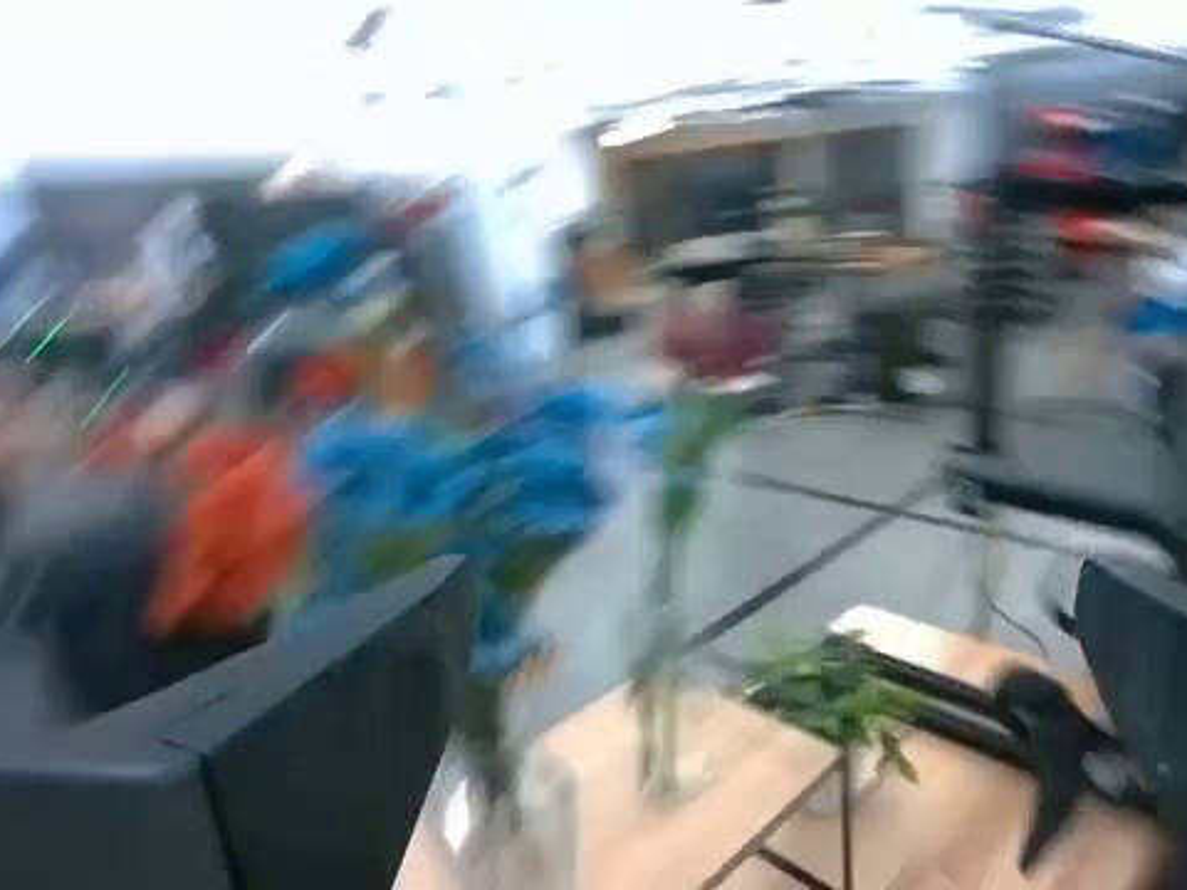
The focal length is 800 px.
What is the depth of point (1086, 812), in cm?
69.5
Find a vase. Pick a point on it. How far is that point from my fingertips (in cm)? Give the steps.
Where the fingertips would meet: at (783, 592), depth ≈ 11.0 cm
Vase: at (513, 836), depth ≈ 41.4 cm
Forward = object depth - fingertip depth = 41.4 - 11.0 = 30.4 cm
Right of the fingertips ≈ -11.2 cm
Down from the fingertips ≈ 18.1 cm
Total distance = √(forward² + right² + down²) = √(30.4² + (-11.2)² + 18.1²) = 37.1 cm
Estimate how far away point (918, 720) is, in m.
0.814
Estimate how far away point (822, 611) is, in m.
2.653
